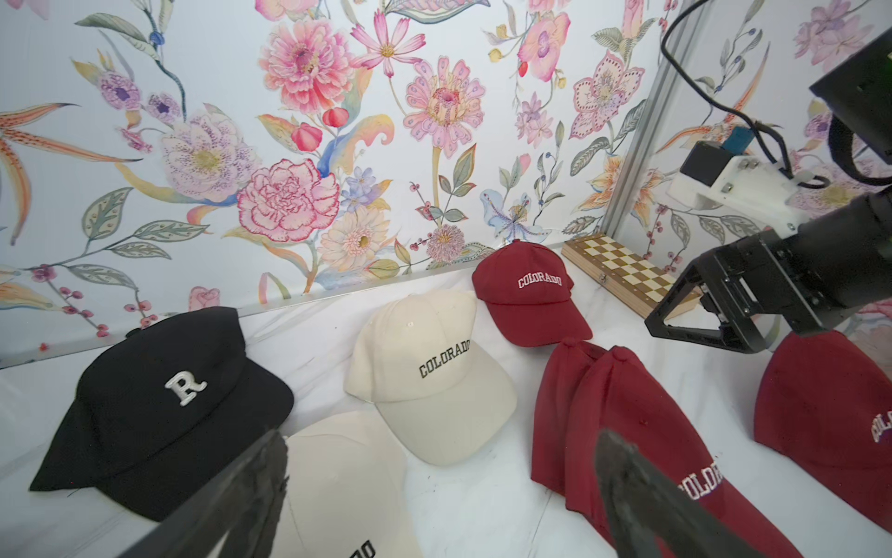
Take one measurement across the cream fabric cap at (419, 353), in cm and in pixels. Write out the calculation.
Physical size ≈ 20.7 cm
Edges: (376, 313), (500, 428)
Apparent size = √((500 − 376)² + (428 − 313)²) = 169 px
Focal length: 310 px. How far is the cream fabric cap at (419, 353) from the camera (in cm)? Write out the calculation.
Distance = focal length × physical size ÷ apparent size = 310 × 20.7 ÷ 169 = 38.0 cm
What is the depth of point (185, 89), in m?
0.397
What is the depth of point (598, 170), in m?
0.750
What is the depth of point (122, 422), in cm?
32.9
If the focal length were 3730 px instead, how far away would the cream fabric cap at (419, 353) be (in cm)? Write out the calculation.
Distance = focal length × physical size ÷ apparent size = 3730 × 20.7 ÷ 169 = 456.9 cm
